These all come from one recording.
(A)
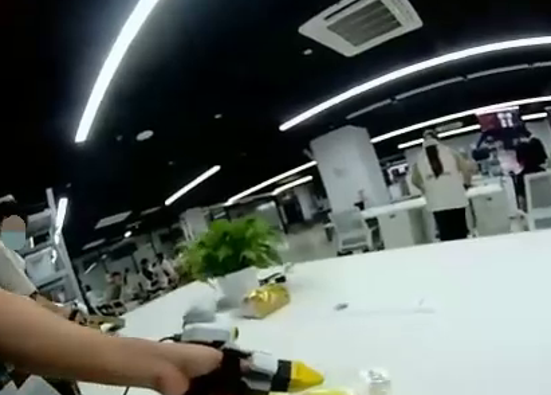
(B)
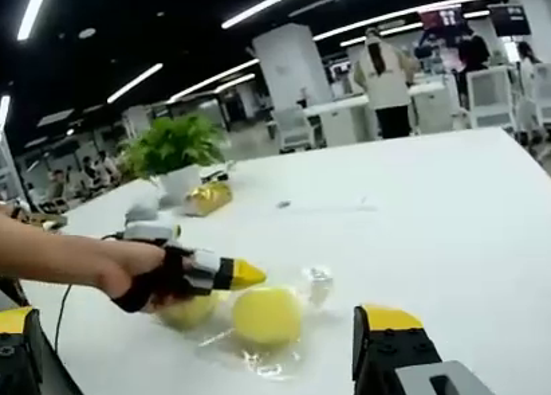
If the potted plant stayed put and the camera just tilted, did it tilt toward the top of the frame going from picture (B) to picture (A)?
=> Yes.
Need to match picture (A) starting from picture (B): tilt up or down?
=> Up.
